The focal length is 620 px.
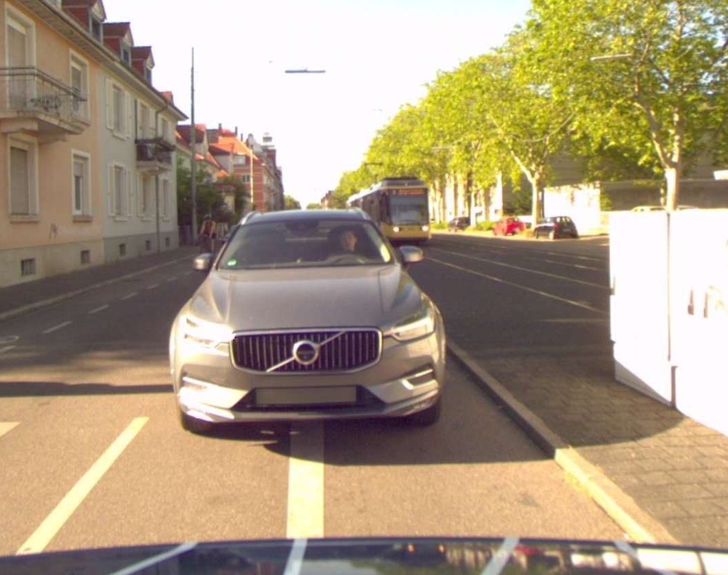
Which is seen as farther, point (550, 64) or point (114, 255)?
point (550, 64)

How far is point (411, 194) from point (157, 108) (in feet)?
43.3

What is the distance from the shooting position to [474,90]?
45.1 metres

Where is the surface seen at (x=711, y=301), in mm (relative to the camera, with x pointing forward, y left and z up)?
(4137, -2116, -69)

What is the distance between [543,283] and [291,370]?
1105cm

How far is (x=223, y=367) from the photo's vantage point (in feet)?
12.7

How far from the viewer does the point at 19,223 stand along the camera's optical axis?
48.0ft

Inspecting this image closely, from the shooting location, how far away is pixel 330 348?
12.6 feet

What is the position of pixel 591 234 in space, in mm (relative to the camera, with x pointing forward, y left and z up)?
(43499, -14901, 3751)

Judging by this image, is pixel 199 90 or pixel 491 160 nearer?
pixel 199 90

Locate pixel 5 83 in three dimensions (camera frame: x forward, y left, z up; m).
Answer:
(13.82, 8.69, 4.89)

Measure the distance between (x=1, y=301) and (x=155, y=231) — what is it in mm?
16743

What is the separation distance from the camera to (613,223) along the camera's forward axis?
136ft

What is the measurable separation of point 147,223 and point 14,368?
20805 millimetres

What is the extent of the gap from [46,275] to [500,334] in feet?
43.4

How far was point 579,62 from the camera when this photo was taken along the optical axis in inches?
1277

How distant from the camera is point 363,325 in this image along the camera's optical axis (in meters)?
4.05

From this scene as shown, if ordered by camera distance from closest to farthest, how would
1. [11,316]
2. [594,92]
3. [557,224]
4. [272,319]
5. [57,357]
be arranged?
[272,319]
[57,357]
[11,316]
[594,92]
[557,224]

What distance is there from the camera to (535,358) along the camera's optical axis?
23.2ft

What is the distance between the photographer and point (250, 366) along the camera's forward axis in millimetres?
3862

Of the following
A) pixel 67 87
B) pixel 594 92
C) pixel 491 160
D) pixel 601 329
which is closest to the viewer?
pixel 601 329

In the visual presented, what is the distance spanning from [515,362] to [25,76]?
1489 centimetres

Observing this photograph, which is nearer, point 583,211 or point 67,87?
point 67,87
